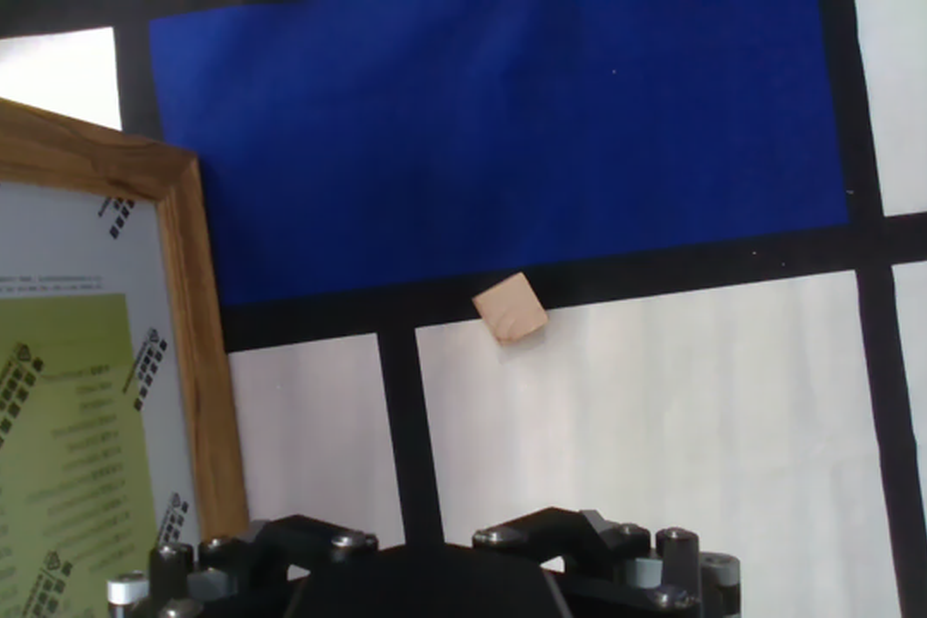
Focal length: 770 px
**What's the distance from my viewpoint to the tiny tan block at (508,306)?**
The camera is 40.3cm from the tiny tan block at (508,306).

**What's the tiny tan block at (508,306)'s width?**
I'd say 2.9cm.

